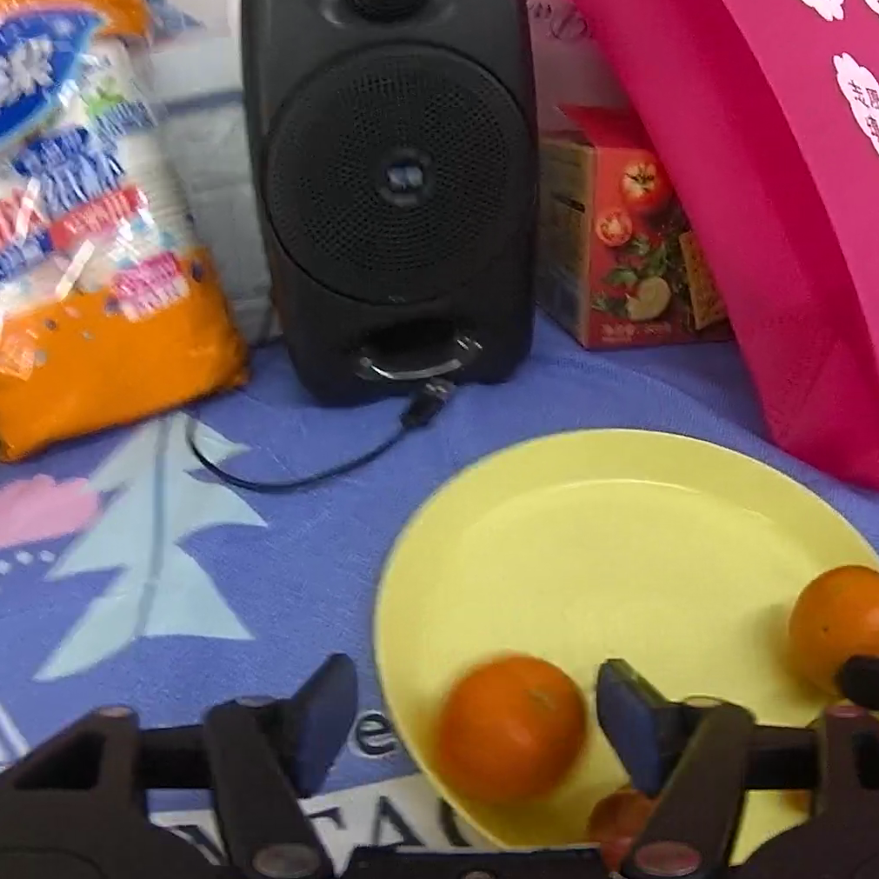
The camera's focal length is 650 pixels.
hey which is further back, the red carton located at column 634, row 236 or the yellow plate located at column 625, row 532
The red carton
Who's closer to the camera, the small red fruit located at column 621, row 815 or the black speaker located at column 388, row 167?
The small red fruit
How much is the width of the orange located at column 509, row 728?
Roughly 0.038 m
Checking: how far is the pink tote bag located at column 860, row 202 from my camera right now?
Roughly 0.220 m
